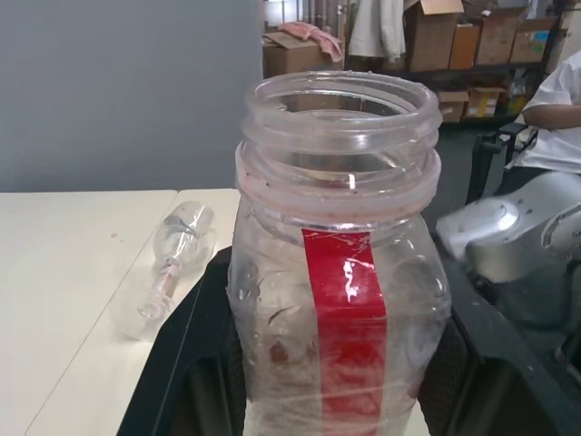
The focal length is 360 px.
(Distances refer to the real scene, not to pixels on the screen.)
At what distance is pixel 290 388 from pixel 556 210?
0.886 feet

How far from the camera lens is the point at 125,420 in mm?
53

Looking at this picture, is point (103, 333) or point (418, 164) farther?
point (103, 333)

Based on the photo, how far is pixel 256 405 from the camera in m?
0.072

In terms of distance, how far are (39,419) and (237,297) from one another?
1.022ft

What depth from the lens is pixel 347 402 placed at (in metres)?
0.068

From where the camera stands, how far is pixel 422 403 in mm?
73

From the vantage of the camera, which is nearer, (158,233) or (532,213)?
(532,213)

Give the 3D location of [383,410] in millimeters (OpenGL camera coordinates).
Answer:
(18, -37, -70)

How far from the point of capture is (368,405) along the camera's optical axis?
0.069 meters

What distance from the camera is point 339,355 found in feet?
0.205

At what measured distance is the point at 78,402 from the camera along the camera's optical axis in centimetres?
28.3

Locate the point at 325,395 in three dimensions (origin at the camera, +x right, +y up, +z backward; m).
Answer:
(0.006, -0.033, -0.068)

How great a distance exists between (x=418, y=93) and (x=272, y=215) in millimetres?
38

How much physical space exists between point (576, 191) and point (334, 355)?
0.920ft

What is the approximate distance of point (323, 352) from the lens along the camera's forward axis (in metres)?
0.062

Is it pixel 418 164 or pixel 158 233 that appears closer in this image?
pixel 418 164
